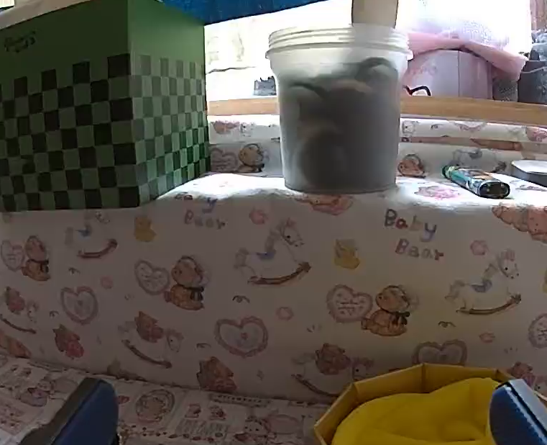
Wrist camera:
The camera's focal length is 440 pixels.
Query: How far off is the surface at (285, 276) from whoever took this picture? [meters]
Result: 0.269 m
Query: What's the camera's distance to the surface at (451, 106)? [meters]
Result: 0.370 m
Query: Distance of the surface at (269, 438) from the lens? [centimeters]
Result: 25.0 cm
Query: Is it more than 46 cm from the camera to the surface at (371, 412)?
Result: No
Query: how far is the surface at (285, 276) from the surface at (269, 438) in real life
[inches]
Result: 4.0 in
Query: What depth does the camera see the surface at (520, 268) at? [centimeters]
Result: 22.8 cm
